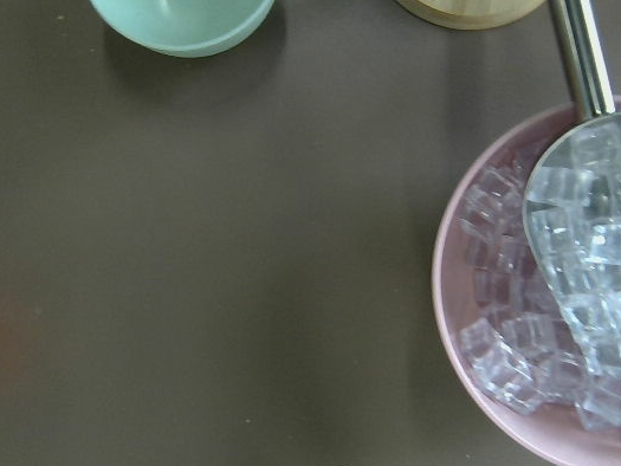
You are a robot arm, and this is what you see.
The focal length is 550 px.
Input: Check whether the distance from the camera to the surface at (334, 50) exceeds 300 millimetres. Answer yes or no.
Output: Yes
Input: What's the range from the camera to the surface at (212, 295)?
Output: 394 millimetres
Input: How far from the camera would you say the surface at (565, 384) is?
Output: 317 millimetres
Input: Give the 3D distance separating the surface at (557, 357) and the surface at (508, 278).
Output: 56 millimetres
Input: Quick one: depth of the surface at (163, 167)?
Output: 403 millimetres
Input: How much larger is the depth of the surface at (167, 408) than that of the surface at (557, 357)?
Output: 73 millimetres
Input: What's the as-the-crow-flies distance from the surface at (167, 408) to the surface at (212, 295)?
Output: 87 millimetres
